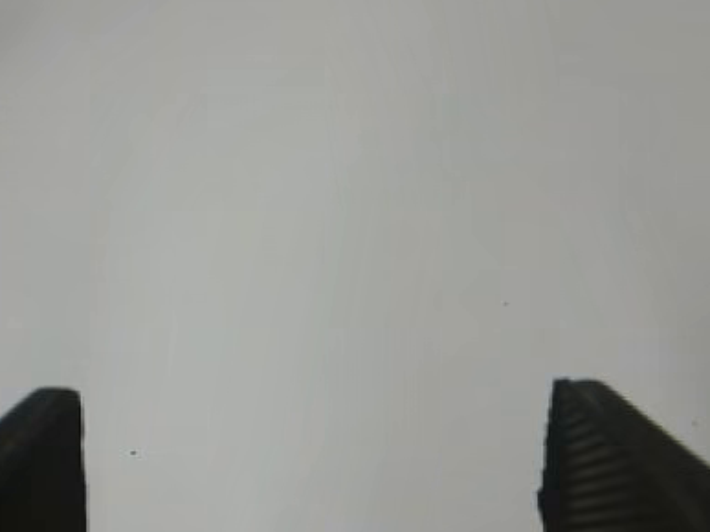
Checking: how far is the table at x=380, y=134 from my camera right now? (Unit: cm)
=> 46.4 centimeters.
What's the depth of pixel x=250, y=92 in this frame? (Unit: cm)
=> 47.5 centimeters.
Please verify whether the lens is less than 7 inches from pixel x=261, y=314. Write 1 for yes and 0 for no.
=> 0
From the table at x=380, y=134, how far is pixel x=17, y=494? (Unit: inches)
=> 15.1 inches.
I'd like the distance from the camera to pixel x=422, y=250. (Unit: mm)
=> 423 millimeters.
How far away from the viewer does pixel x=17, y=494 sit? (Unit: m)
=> 0.094 meters.
